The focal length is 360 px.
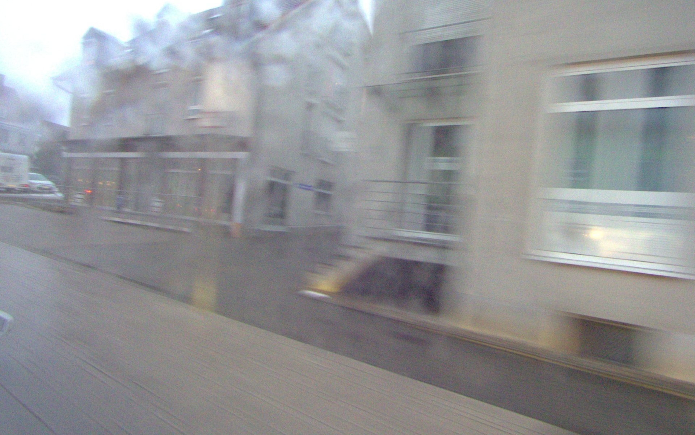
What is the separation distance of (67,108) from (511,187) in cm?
2340

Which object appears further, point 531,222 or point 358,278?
point 358,278

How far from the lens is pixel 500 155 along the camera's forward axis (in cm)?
499

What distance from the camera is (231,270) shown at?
7433mm

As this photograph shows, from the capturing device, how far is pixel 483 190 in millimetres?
5088

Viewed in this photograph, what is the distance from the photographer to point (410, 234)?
7.73 metres

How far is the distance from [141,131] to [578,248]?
706 inches

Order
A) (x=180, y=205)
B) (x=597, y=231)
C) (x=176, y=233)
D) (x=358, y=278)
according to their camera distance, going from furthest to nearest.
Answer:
1. (x=180, y=205)
2. (x=176, y=233)
3. (x=358, y=278)
4. (x=597, y=231)

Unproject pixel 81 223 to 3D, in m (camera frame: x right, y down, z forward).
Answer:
(-10.31, -0.15, 13.78)

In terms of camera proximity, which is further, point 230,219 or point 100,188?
point 100,188

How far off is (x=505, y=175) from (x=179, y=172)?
14.0 meters

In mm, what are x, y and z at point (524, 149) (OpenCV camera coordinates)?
(2369, -1006, 4829)

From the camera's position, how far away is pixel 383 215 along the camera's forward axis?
7.94 m

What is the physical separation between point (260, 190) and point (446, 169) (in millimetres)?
8484

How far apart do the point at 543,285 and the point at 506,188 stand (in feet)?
4.37

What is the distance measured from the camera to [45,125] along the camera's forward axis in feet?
238

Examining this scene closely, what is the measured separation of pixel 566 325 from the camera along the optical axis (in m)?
4.67

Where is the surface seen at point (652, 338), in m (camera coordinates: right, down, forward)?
(3.58, 1.27, 4.22)

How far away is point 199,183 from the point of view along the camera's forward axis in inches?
568

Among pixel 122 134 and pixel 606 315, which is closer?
pixel 606 315

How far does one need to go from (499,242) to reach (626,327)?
1.74 m

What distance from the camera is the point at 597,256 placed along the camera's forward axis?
4.46m

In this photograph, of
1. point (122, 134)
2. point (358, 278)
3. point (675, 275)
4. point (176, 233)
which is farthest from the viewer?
point (122, 134)
